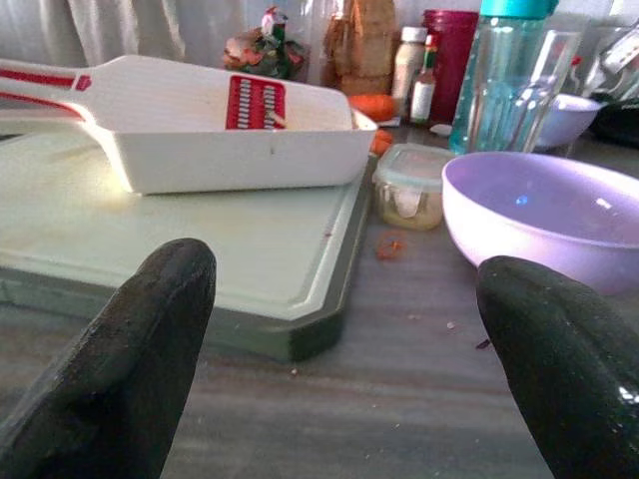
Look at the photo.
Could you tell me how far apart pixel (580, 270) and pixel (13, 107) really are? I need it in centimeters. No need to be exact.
I'd say 38 cm.

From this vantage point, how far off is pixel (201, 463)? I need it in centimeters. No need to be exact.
Its depth is about 15 cm.

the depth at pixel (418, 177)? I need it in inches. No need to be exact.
12 in from the camera.

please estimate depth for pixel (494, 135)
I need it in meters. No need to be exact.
I'd estimate 0.38 m.

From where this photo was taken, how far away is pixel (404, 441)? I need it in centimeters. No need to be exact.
It's roughly 16 cm from the lens.

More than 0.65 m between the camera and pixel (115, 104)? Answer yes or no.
no

